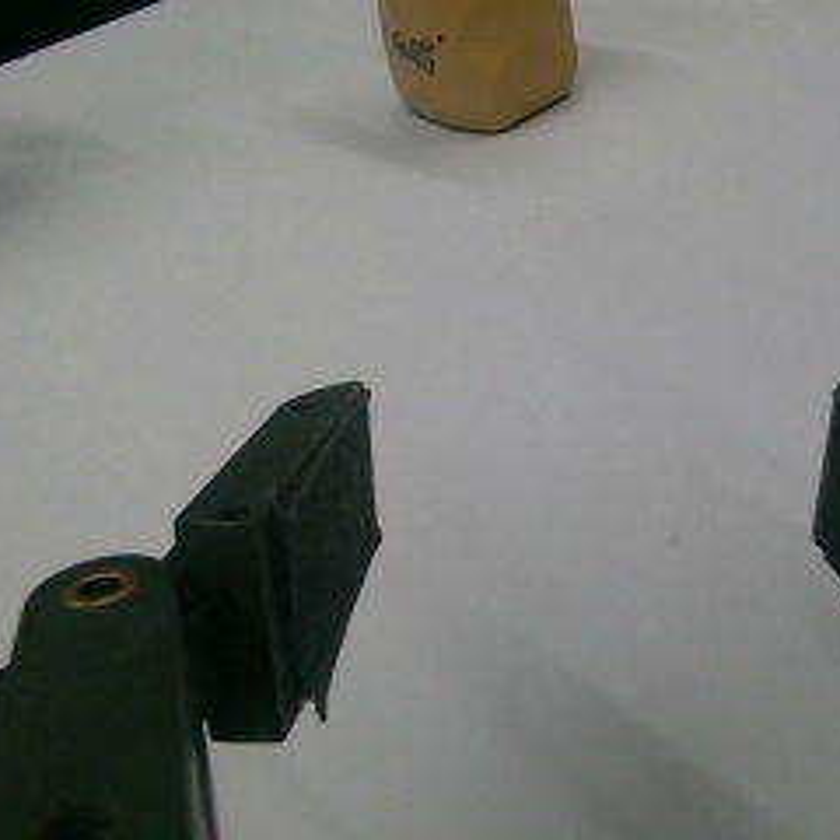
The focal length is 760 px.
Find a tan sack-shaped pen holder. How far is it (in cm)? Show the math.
Location: (481, 54)
Edge pixels: (390, 66), (575, 66)
Size in pixels = 575 − 390 = 185 px
Actual size ≈ 7.7 cm
Depth = focal length × actual size / size in pixels = 760 × 7.7 / 185 = 31.6 cm
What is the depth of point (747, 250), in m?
0.230
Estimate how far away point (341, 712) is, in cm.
14.4
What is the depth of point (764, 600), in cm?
14.8
